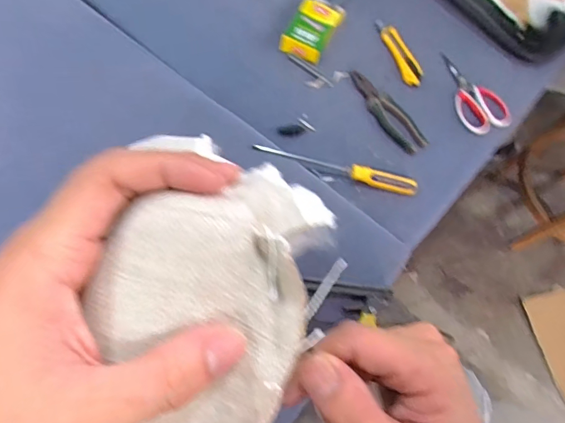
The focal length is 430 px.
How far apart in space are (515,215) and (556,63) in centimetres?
76.5

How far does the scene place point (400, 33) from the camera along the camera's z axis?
3.049 feet

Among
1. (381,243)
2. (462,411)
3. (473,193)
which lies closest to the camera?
(462,411)

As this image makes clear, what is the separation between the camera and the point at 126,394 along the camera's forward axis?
0.138 metres

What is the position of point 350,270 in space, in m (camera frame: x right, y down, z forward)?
(0.111, 0.097, 0.699)

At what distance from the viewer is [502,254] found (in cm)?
158.0

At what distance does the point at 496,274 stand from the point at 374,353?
1.526m

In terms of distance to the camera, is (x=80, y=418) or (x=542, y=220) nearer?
(x=80, y=418)

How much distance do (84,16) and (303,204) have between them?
0.843 metres

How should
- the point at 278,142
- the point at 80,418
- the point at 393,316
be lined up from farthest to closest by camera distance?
the point at 393,316, the point at 278,142, the point at 80,418

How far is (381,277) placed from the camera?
0.679 m

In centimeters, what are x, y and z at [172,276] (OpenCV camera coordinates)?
(-4.0, 2.4, 15.7)

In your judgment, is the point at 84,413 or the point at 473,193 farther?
the point at 473,193

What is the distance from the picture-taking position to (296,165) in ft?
2.417

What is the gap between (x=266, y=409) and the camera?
0.167 m

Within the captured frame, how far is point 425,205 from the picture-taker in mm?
747

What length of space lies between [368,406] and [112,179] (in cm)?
14.1

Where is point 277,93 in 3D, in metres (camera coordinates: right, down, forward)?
(-0.009, -0.220, 0.807)

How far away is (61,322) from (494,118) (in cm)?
89.1

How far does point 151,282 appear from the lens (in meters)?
0.155

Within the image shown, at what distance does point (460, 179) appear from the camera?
81.0 cm

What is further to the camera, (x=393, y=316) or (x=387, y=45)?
(x=393, y=316)

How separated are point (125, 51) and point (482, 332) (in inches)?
53.34
